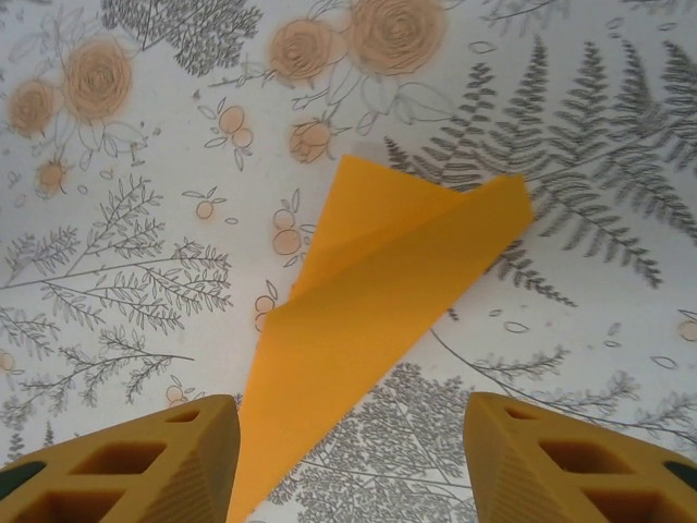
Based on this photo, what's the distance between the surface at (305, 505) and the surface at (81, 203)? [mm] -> That's roughly 180 mm.
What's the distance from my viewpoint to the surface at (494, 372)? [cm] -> 16.7 cm or so.
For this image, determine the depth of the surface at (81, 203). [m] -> The surface at (81, 203) sits about 0.213 m away.
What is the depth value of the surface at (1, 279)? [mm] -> Approximately 226 mm.
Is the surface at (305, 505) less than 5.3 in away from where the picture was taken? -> Nope.
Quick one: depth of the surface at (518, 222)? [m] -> Depth: 0.159 m.
